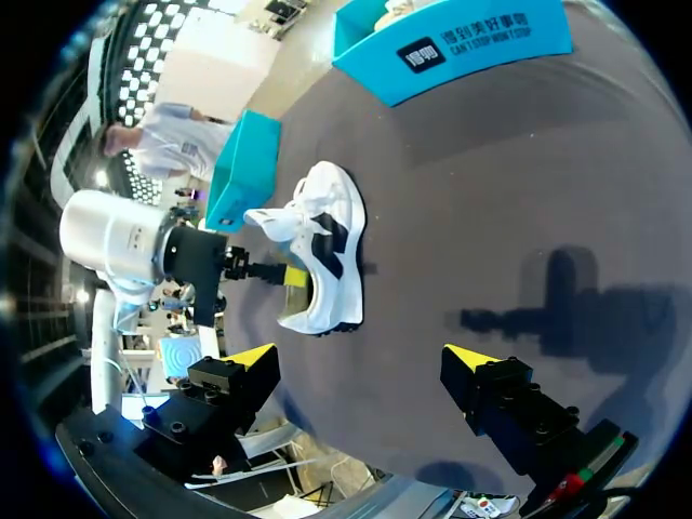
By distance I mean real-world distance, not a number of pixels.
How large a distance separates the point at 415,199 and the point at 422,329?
6.87 inches

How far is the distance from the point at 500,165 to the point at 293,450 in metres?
3.157

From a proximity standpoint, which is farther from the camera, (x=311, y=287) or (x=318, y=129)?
(x=318, y=129)

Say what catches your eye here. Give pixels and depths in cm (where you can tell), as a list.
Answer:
- teal shoebox [476, 37]
- white shoe [331, 243]: 32.9 cm
- dark table [519, 196]: 20.3 cm

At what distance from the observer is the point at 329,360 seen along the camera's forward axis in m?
0.399

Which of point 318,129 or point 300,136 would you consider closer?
point 318,129

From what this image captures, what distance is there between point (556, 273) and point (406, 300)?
0.196 metres

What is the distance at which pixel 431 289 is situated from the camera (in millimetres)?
276

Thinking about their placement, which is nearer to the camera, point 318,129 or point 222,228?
point 318,129

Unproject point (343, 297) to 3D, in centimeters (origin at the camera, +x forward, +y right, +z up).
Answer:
(33.5, -2.6, -4.8)

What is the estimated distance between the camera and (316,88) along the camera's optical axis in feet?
1.679

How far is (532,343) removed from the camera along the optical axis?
0.185m

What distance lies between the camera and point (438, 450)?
0.238 meters

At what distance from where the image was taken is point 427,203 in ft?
0.935

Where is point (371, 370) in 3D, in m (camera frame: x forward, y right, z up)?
(0.332, 0.016, -0.165)

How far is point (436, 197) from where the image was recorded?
10.88 inches

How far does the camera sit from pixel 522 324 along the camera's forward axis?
19.6 centimetres

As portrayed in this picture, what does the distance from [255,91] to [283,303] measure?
621.1cm
